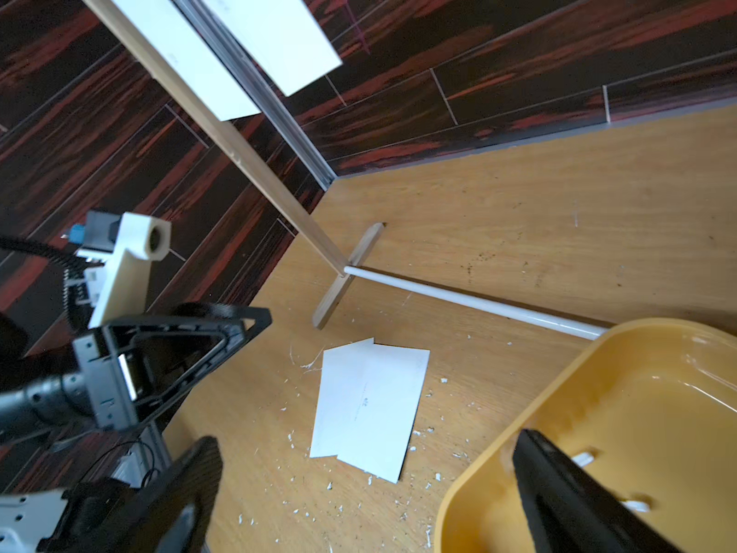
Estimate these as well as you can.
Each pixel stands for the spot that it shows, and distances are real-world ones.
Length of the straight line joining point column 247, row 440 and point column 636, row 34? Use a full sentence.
From point column 247, row 440 to point column 636, row 34 it is 734 millimeters.

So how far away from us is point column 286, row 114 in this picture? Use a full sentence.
From the lens, point column 286, row 114 is about 827 millimeters away.

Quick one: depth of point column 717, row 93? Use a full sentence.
The camera is separated from point column 717, row 93 by 380 millimeters.

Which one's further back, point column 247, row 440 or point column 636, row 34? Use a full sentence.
In terms of distance to the camera, between point column 247, row 440 and point column 636, row 34 the larger belongs to point column 247, row 440.

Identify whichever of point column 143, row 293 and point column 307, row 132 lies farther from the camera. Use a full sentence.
Between point column 307, row 132 and point column 143, row 293, the one that lies farther from the camera is point column 307, row 132.

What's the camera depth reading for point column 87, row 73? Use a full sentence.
The depth of point column 87, row 73 is 581 millimeters.

